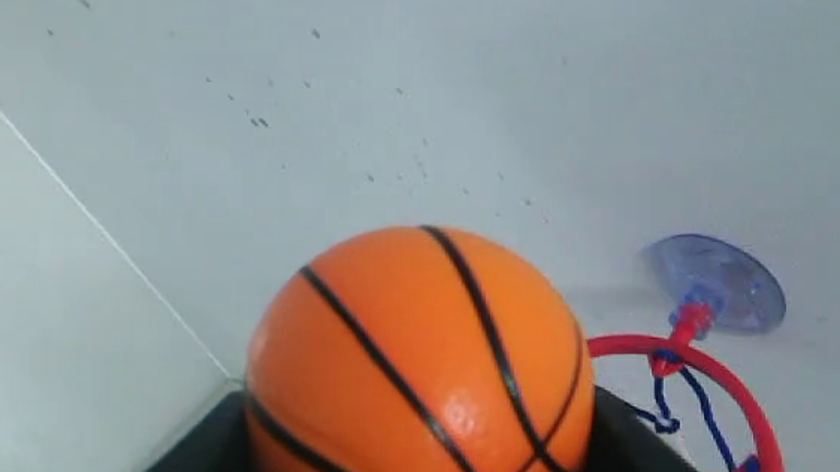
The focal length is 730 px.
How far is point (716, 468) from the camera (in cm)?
28.8
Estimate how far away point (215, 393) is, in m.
0.88
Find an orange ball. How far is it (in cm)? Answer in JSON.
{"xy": [419, 413], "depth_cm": 9.2}
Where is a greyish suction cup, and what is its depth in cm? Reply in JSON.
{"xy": [719, 283], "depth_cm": 21.7}
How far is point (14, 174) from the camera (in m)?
0.70
